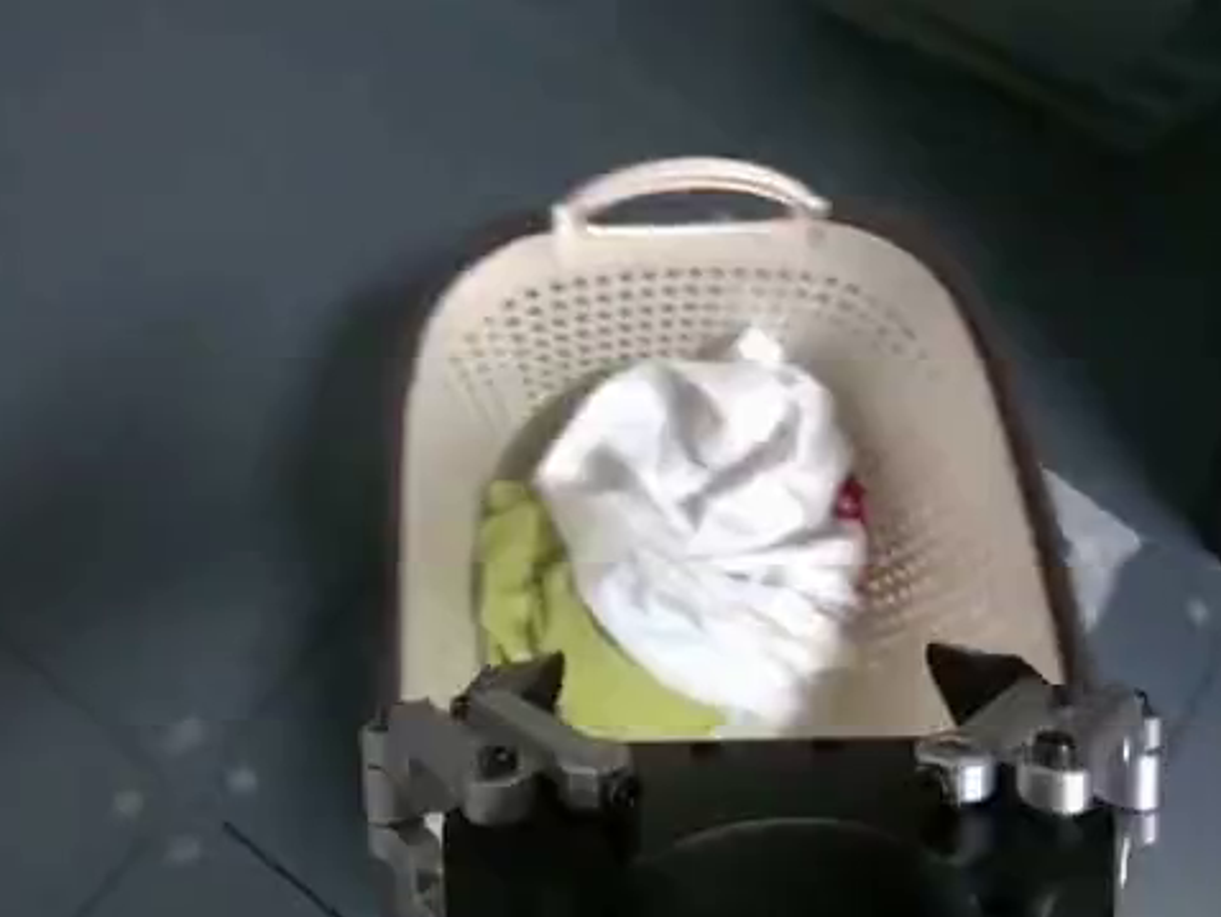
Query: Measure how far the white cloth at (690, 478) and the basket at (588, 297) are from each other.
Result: 11.9 cm
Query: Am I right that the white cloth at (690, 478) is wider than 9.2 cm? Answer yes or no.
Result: yes
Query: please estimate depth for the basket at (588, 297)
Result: 47.7 cm
